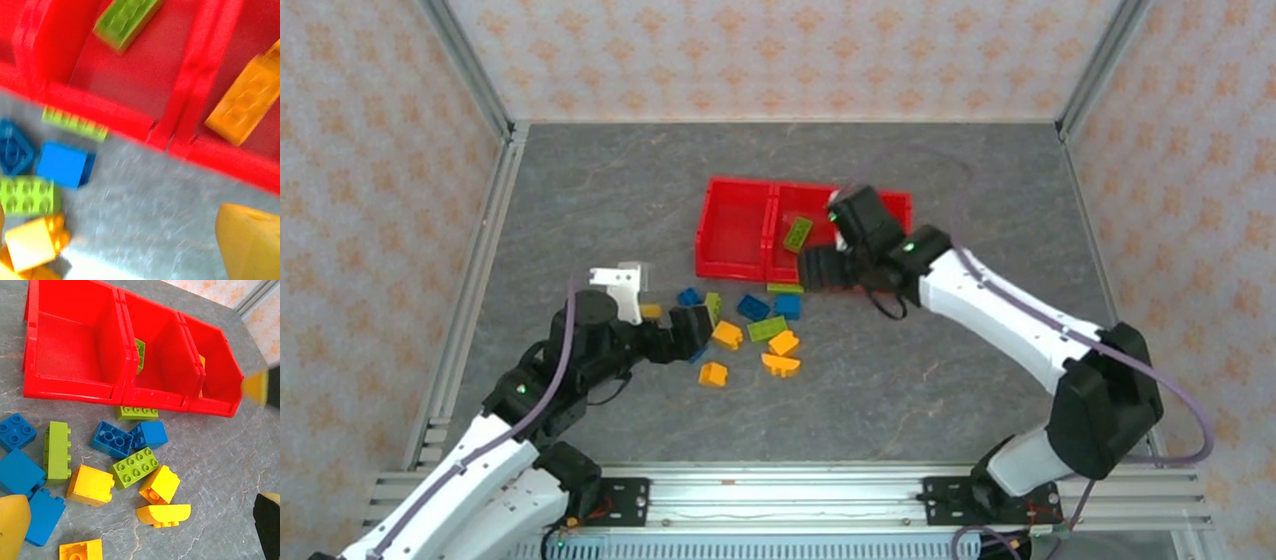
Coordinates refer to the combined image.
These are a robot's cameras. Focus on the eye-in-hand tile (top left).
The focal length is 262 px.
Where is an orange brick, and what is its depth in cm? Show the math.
Position in the image: (244, 103)
Opposite edges: (233, 82), (267, 109)
Apparent size = √((267 - 233)² + (109 - 82)²) = 43 px
Physical size ≈ 3.2 cm
Depth = focal length × physical size / apparent size = 262 × 3.2 / 43 = 19.5 cm
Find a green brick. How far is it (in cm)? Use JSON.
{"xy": [131, 9], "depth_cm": 23.2}
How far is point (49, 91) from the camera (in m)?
0.212
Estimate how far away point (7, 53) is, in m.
0.278
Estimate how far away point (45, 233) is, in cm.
21.3
